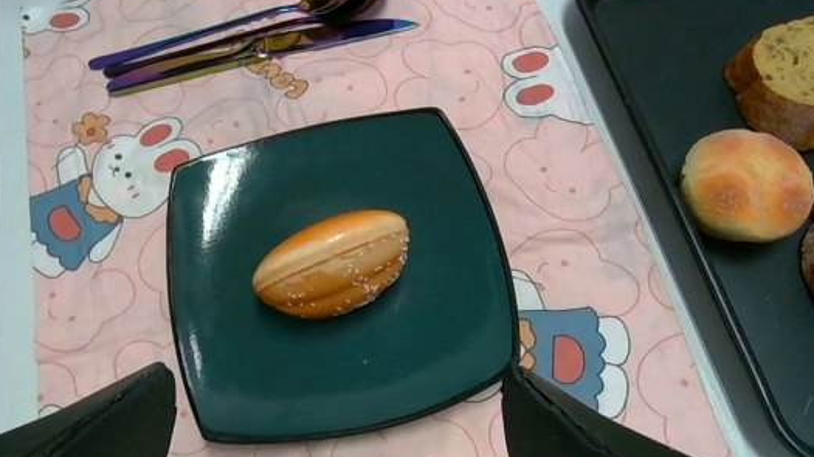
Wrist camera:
- Is the horizontal gap from the black tray at (670, 5) to the left edge bigger than half the image width?
[a] no [b] yes
- [b] yes
- In a smallest-to-largest lineup, would putting the bread at (348, 257) before the teal plate at (272, 377) be a mistake?
[a] no [b] yes
- [a] no
- Would tapping the teal plate at (272, 377) from the left move it closer to the middle of the image?
[a] no [b] yes
- [b] yes
